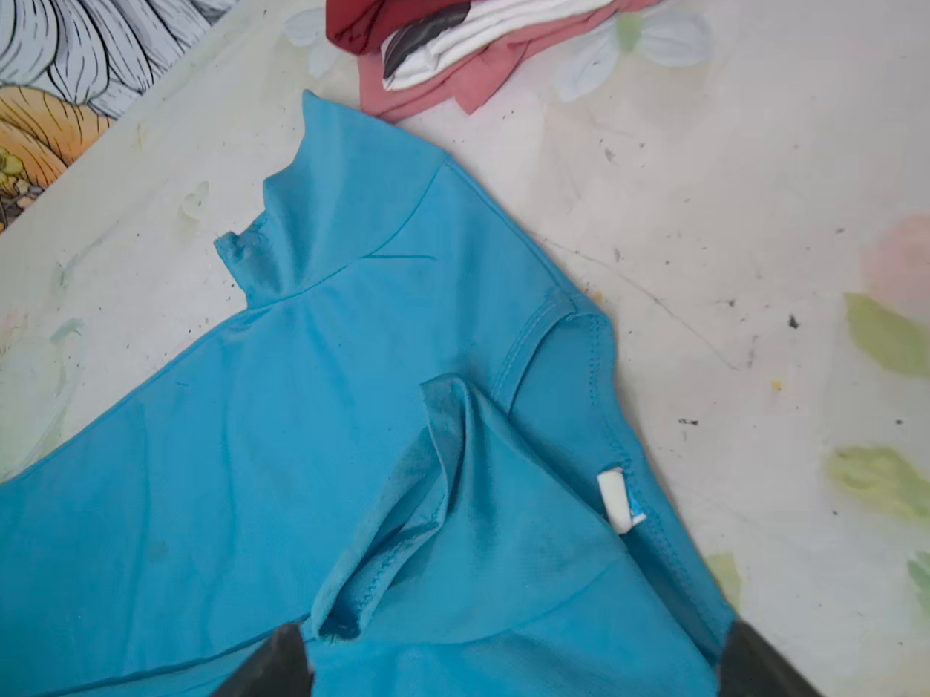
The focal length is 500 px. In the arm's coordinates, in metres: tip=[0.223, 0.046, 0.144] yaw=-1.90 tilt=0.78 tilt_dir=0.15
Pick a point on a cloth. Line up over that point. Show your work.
Cloth: at (345, 470)
Going straight down, the gripper lands at: (641, 551)
Error right in the image ≈ -0.173 m
Error up in the image ≈ 0.035 m
Image right, in the arm's axes = (cos(yaw), sin(yaw)) = (cos(-1.90), sin(-1.90)) = (-0.323, -0.946)
Image up, in the arm's axes = (-sin(yaw), cos(yaw)) = (0.946, -0.323)
Move = error right × image right + error up × image up = -0.173 × (-0.323, -0.946) + 0.035 × (0.946, -0.323) = (0.089, 0.152) m
New position = tip + move = (0.223, 0.046) + (0.089, 0.152) = (0.312, 0.198) m
Distance to move = √(0.089² + 0.152²) = 0.176 m
Lined up before the move (within 0.02 m)? 0.176 ≥ 0.02, so no
